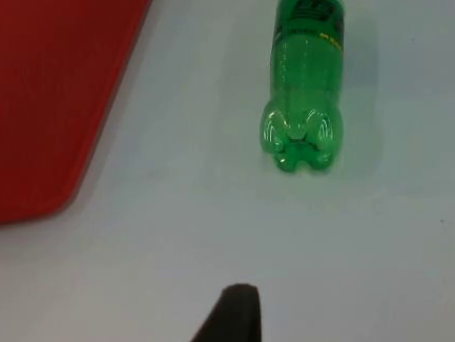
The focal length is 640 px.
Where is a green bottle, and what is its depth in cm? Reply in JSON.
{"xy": [302, 123], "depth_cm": 45.4}
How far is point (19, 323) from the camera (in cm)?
42.2
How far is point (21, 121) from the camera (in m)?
0.539
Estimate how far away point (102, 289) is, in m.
0.434
